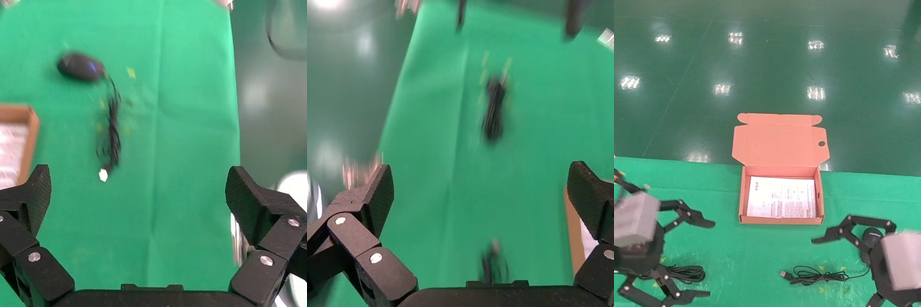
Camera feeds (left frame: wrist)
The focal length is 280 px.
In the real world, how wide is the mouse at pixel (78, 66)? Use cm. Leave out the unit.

5.4

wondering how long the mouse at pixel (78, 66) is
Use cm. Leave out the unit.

9.8

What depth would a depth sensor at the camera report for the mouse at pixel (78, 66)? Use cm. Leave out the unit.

56.9

